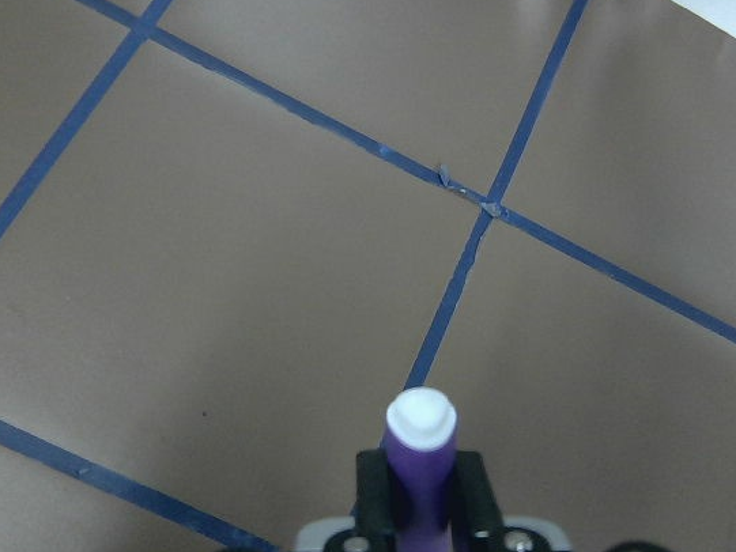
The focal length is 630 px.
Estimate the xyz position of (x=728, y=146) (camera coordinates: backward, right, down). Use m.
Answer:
(-0.465, 0.267, -0.096)

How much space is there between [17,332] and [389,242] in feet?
0.691

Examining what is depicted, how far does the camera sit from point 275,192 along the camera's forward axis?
0.379 meters

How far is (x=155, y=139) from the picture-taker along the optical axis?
1.217 feet

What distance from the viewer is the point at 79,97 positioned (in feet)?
1.204

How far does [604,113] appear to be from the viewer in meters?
0.447

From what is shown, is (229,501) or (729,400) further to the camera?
(729,400)

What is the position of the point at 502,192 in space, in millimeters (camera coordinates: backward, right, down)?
(-413, 88, -55)

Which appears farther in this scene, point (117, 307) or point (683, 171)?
point (683, 171)

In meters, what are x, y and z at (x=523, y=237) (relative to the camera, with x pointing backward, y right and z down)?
(-0.408, 0.101, -0.025)

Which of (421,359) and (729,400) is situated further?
(729,400)

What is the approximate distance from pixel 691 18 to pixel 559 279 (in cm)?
25.6

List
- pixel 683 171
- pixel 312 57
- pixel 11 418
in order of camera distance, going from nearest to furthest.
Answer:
pixel 11 418, pixel 312 57, pixel 683 171

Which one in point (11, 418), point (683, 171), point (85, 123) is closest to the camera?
point (11, 418)

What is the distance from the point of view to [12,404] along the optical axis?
32.1cm

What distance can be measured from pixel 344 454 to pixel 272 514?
0.049 meters

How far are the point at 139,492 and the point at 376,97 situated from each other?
0.272 metres

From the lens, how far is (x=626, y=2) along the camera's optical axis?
0.478 meters

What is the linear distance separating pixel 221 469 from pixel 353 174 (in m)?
0.188

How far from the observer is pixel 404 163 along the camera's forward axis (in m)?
0.403

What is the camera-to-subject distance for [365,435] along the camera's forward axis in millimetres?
355

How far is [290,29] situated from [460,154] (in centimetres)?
13.8

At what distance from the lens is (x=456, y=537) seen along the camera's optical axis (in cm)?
11.7
